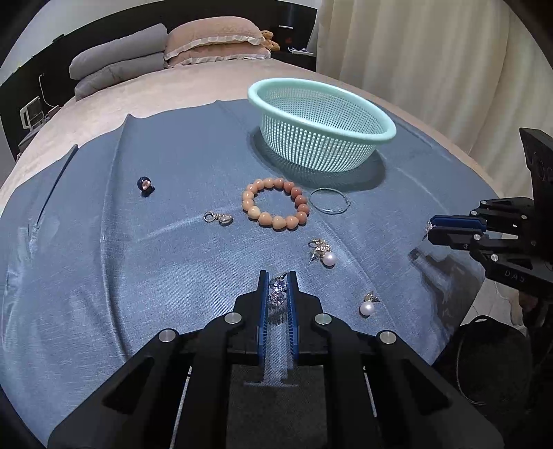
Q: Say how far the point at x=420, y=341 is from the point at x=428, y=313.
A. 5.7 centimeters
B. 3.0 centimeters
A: B
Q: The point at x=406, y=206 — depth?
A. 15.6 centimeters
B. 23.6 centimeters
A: B
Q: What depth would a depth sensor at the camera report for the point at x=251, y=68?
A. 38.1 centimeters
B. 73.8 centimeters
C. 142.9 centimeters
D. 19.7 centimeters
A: B
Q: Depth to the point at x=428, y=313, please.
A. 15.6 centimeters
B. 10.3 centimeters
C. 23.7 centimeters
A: A
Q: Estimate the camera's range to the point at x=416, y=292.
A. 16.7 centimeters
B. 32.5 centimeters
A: A
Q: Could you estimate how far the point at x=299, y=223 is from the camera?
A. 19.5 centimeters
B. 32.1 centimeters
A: A
